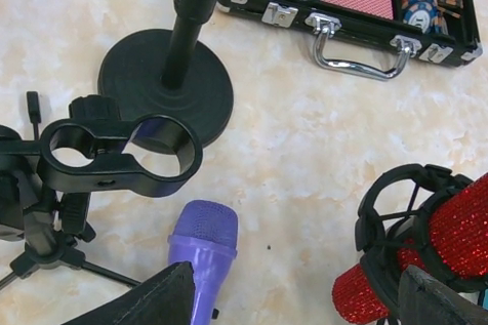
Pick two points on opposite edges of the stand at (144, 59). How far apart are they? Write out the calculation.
Real size ≈ 9.4 cm
Endpoints: (104, 59), (218, 59)
Size in pixels = 218 − 104 = 114 px
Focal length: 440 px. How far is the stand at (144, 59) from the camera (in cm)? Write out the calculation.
Distance = focal length × real size ÷ size in pixels = 440 × 9.4 ÷ 114 = 36.3 cm
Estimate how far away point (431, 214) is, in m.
0.229
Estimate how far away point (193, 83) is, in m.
0.369
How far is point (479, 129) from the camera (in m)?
0.513
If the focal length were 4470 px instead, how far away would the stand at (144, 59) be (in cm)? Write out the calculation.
Distance = focal length × real size ÷ size in pixels = 4470 × 9.4 ÷ 114 = 368.6 cm
